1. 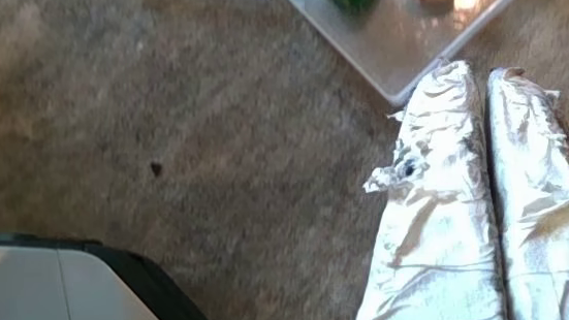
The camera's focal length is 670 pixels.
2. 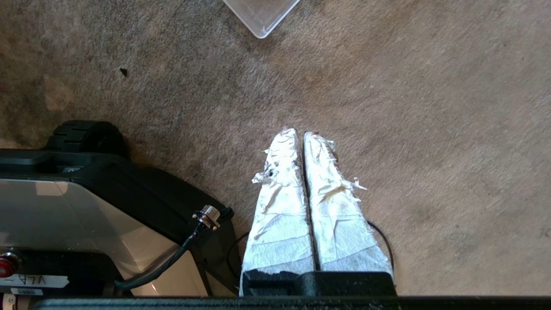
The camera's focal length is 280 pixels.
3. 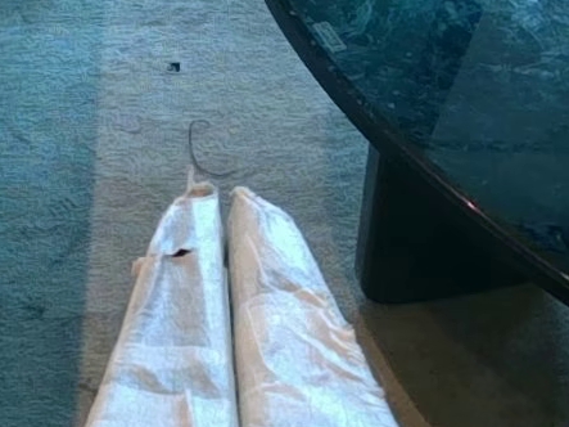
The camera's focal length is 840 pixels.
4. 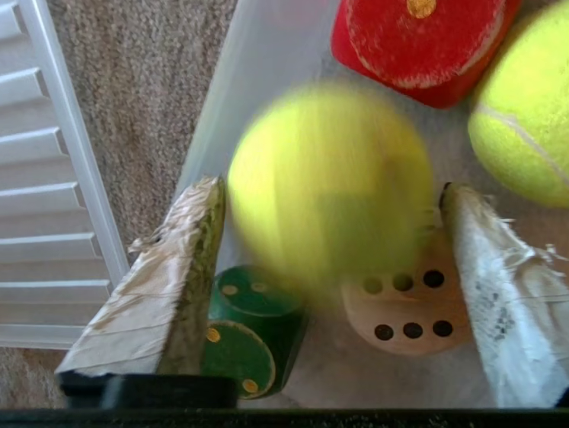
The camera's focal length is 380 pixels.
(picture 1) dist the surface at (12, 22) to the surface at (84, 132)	15.2 cm.
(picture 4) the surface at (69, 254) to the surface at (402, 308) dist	22.4 cm.
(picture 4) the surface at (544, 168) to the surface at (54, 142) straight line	25.7 cm.
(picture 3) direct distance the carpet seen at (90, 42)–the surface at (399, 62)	71.6 cm.
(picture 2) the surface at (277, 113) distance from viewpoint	50.8 cm.
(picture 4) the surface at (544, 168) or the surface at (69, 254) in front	The surface at (544, 168).
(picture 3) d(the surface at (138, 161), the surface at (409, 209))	37.4 cm.
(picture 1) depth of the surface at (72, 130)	75.5 cm.
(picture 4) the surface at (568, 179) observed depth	11.2 cm.
